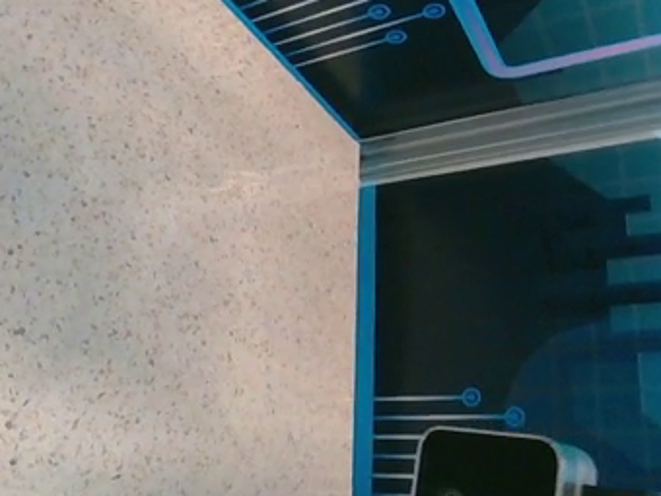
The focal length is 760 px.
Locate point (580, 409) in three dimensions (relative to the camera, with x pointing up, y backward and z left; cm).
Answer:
(-14.2, -67.8, -21.7)

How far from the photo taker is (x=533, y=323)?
720 millimetres

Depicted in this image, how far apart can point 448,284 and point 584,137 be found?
0.19m

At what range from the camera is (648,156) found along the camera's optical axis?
28.43 inches

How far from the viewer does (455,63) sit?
0.69 m

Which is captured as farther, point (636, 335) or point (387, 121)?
point (387, 121)

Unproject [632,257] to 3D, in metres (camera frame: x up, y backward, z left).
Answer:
(-0.009, -0.701, -0.268)

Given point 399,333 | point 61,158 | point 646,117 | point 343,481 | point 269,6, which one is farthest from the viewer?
point 399,333

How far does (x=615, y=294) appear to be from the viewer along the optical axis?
2.286 ft

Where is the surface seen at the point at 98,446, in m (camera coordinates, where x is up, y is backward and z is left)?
(-0.105, -0.388, 0.123)

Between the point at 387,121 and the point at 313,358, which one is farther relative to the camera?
the point at 387,121

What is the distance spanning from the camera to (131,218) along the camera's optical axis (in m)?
0.44

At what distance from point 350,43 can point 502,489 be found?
52.2 cm

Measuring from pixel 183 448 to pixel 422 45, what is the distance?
40.2 cm

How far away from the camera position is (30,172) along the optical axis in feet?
1.22

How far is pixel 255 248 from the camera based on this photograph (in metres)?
0.57

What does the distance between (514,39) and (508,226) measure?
18.5 cm

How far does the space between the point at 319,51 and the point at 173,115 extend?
0.715 ft

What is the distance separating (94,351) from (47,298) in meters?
0.04

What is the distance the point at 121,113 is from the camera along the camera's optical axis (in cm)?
44.2

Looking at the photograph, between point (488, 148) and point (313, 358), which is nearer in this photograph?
point (313, 358)

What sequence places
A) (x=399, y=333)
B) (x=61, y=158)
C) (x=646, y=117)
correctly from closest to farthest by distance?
(x=61, y=158)
(x=646, y=117)
(x=399, y=333)

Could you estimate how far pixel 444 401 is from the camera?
0.73 meters
